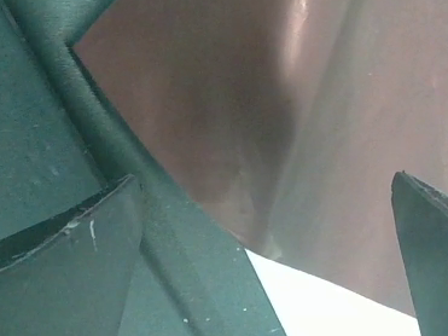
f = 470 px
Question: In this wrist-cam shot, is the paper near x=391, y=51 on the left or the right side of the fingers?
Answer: right

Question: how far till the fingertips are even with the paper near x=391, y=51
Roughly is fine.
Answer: about 8 cm

